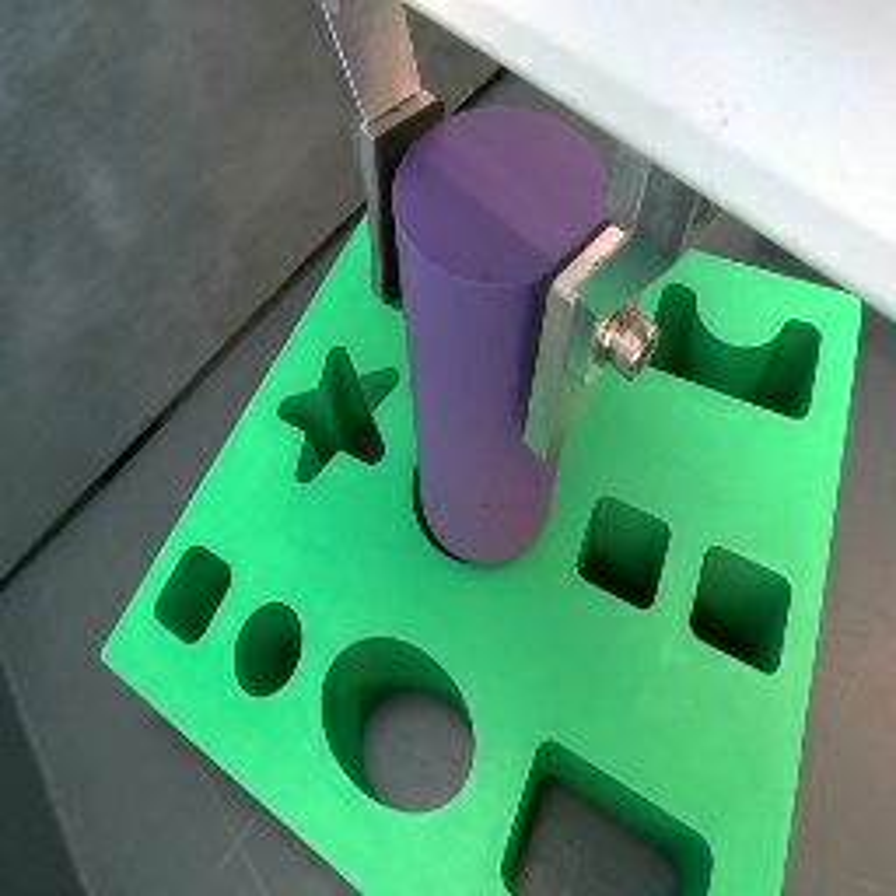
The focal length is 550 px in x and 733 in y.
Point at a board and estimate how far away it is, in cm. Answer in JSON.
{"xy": [698, 719], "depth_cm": 16.7}
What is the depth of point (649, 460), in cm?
20.6
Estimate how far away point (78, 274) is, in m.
0.302
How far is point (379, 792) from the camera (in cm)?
21.7
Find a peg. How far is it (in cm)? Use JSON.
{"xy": [477, 355], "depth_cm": 12.9}
